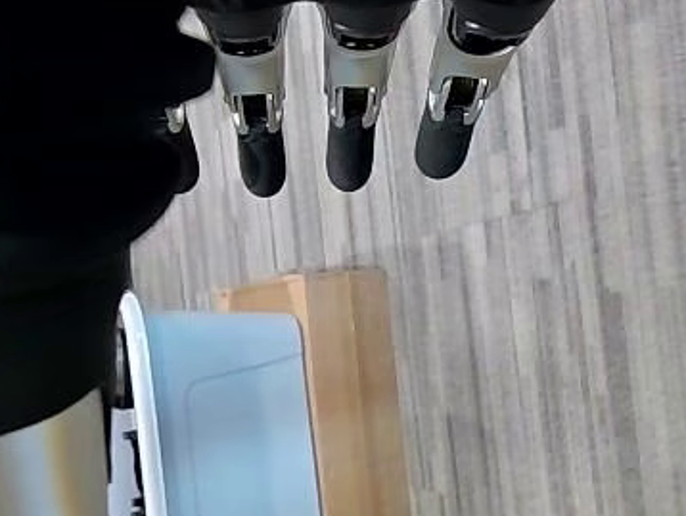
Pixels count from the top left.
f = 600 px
Tell me the distance from the camera to the point at (x=343, y=267).
A. 105 cm
B. 177 cm
Answer: A
Give the 3D distance separating the point at (x=677, y=497) and the point at (x=223, y=71).
A. 601 cm
B. 143 cm
C. 70 cm
D. 294 cm
Answer: C
depth of the point at (x=671, y=359)
A. 64 cm
B. 30 cm
Answer: A
